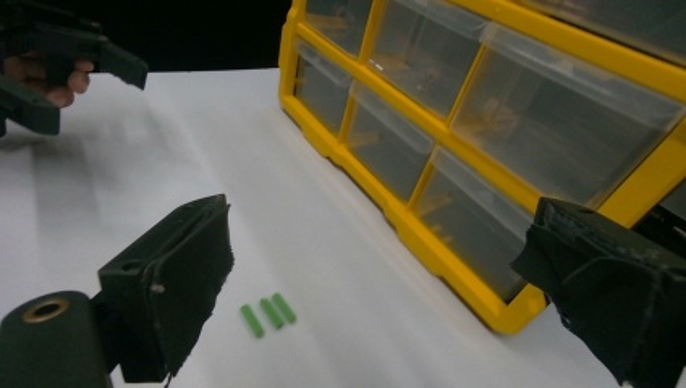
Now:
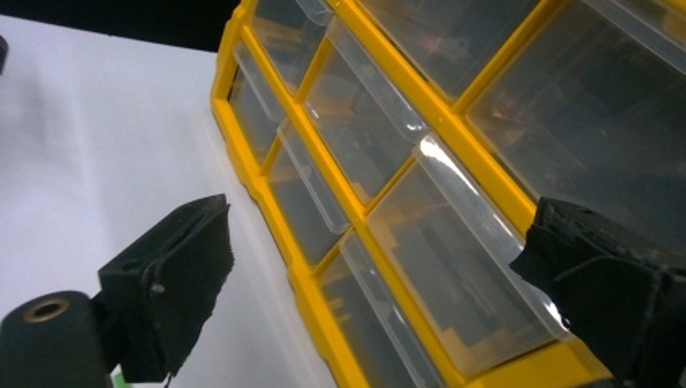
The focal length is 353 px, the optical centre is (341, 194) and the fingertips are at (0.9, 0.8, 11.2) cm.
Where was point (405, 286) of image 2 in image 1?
[501, 169]
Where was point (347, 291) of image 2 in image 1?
[442, 218]
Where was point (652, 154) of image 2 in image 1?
out of view
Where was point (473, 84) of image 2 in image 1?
out of view
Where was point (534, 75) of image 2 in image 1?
out of view
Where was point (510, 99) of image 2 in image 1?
out of view
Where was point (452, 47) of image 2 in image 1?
out of view
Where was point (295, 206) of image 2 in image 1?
[378, 155]
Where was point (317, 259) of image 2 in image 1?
[410, 190]
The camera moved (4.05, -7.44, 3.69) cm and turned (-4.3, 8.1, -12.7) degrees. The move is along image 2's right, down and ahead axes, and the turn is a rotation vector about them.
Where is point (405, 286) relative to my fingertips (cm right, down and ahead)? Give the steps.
Same point in image 1: (501, 169)
Lens distortion: small
Corrected for the turn = (501, 169) rotated by (4.3, -8.1, 12.7) degrees = (449, 173)
Disparity in y = 173 - 286 = -113 px
Pixels from centre = 173 - 194 = -21 px
Depth = (focal length × move down - pixels from centre × move ahead) / disparity = (353 × (-7.44) - (-21) × 3.69) / (-113) = (-2626.32 - (-77.49)) / (-113) = -2548.83 / (-113) = 22.6 cm
Right of the camera = (x - centre x) × depth / focal length = (405 - 341) × 22.6 / 353 = 4.1 cm
Down from the camera = (y - centre y) × depth / focal length = (286 - 194) × 22.6 / 353 = 5.9 cm
From the fingertips = (right, down, depth) - fingertips = (4.1, 5.9, 22.6) - (0.9, 0.8, 11.2) = (3.2, 5.1, 11.4) cm
Would closing now pinch that exact spot? no
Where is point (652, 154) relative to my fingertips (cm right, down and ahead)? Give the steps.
Same point in image 1: out of view, so can't triangulate
Depth by eye ≈ 13.9 cm
Right of the camera ≈ 12.4 cm
Down from the camera ≈ -1.6 cm
From the fingertips = (right, down, depth) - fingertips = (12.4, -1.6, 13.9) - (0.9, 0.8, 11.2) = (11.5, -2.4, 2.7) cm
Would closing now pinch that exact spot? no
